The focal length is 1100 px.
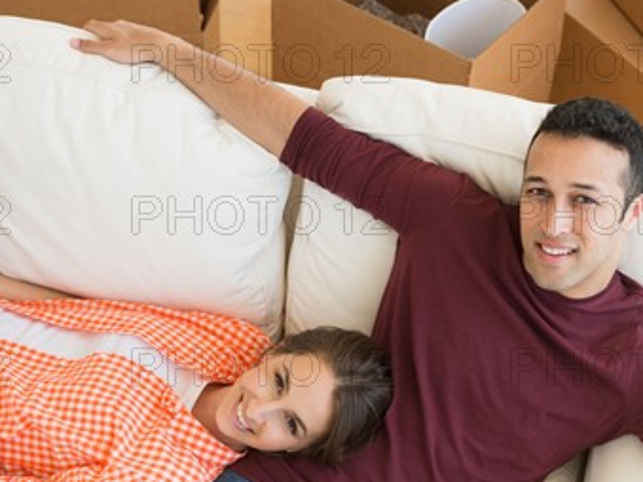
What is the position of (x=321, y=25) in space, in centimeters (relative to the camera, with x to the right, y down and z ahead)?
(0, -42, 214)

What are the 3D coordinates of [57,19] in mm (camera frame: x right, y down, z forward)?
(-543, -455, 2278)

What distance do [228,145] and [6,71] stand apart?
0.38m

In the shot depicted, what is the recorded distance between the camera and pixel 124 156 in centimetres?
171

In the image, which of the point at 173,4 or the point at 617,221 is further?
the point at 173,4

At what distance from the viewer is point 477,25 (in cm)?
228

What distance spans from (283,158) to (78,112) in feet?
1.09

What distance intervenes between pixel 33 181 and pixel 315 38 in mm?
684

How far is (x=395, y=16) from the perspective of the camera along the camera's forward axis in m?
2.43

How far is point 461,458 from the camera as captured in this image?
1.52m

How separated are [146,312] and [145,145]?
271mm

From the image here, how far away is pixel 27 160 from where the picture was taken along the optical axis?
1747 millimetres

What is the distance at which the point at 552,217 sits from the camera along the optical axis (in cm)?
146

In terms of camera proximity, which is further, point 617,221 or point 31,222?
point 31,222

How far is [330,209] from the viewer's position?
5.61ft

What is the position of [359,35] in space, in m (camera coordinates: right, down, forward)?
(0.07, -0.39, 2.08)

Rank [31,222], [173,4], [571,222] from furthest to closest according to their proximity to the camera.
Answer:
[173,4] > [31,222] > [571,222]

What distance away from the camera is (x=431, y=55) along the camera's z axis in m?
1.99

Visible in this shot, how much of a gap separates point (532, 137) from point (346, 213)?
0.30 metres

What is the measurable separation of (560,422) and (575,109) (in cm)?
43

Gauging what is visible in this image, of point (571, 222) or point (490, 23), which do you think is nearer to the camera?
point (571, 222)

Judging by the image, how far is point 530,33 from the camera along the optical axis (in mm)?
2084

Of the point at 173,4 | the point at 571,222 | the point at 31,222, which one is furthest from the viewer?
the point at 173,4
